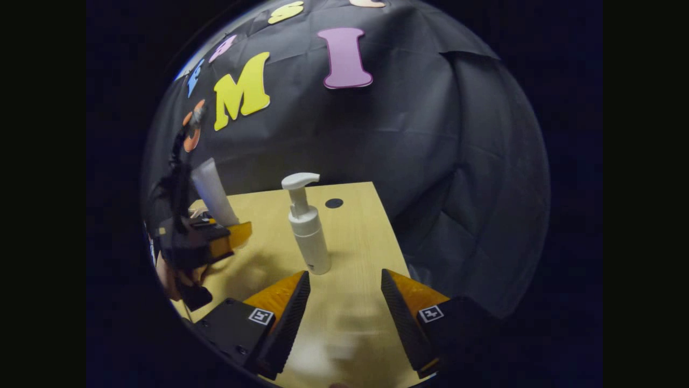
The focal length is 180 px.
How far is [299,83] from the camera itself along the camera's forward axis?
0.472 m

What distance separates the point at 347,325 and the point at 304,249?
16.2 centimetres

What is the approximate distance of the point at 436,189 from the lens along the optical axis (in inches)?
29.12

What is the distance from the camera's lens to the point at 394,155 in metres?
0.645

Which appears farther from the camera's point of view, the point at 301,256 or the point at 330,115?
the point at 330,115

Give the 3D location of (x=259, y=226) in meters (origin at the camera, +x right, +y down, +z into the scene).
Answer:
(-0.255, 0.056, 0.504)

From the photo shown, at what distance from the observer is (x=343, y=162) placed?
0.665m

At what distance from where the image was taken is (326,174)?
69.6cm

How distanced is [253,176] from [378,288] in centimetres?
69.3

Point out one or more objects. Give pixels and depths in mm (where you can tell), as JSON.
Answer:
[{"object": "tube", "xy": [212, 194]}, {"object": "pump bottle", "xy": [308, 229], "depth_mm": 249}]

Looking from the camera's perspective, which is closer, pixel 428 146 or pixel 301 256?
pixel 301 256

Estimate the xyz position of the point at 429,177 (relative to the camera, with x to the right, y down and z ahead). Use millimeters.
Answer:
(383, -167, 696)

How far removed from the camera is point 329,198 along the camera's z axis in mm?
605

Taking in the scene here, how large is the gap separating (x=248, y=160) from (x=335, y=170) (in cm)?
38.0

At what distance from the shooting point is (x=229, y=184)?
714mm

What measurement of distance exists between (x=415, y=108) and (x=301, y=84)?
43.6 cm

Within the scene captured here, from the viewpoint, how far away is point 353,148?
2.066ft
